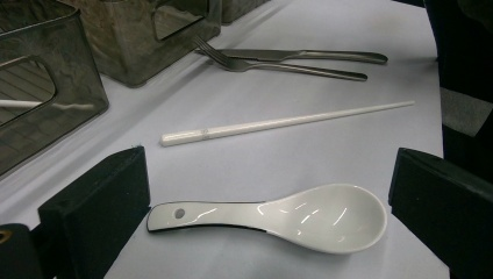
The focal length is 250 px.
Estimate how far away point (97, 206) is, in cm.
6.1
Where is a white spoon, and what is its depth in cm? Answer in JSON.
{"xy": [273, 219], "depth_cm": 14.2}
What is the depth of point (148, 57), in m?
0.225
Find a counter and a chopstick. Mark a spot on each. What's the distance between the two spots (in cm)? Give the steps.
Counter: at (324, 144), depth ≈ 20.3 cm
Chopstick: at (279, 122), depth ≈ 21.1 cm
Offset across the image ≈ 4.0 cm
Depth offset = 21.1 - 20.3 = 0.8 cm
Distance = √(offset across the image² + depth offset²) = √(4.0² + 0.8²) = 4.1 cm
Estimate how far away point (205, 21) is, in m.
0.279
